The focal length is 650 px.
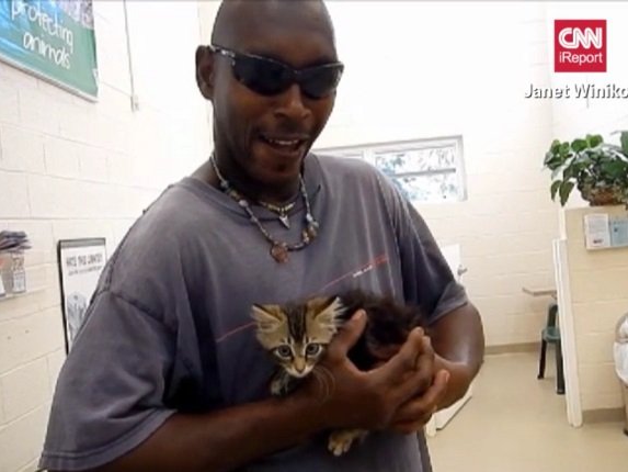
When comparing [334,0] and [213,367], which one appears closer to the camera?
[213,367]

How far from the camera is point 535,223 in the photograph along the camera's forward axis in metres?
6.83

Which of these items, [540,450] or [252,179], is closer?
[252,179]

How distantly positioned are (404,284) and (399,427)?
12.2 inches

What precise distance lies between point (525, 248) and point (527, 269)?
0.22m

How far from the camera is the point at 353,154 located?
7.13 metres

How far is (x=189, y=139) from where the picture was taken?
18.6 feet

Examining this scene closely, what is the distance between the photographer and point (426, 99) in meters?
6.89

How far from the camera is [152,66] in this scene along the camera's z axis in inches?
190

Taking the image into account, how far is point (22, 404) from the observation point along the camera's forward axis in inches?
105

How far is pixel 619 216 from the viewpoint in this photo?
13.9ft

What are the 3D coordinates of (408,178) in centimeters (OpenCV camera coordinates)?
(103, -63, 707)

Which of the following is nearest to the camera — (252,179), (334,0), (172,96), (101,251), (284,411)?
(284,411)

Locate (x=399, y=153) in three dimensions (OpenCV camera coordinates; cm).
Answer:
(93, -90, 709)

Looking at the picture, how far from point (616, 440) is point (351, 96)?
4309mm

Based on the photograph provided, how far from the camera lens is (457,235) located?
6888 mm

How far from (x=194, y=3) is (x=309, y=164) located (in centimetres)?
590

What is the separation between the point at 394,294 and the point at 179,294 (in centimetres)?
37

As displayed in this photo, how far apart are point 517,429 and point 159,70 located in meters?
3.68

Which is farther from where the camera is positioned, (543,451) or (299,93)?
(543,451)

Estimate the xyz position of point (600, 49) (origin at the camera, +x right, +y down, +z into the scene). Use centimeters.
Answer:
(232, -151, 529)

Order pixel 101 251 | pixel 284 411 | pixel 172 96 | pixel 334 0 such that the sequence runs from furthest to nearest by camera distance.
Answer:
1. pixel 334 0
2. pixel 172 96
3. pixel 101 251
4. pixel 284 411

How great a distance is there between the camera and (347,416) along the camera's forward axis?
0.82 m
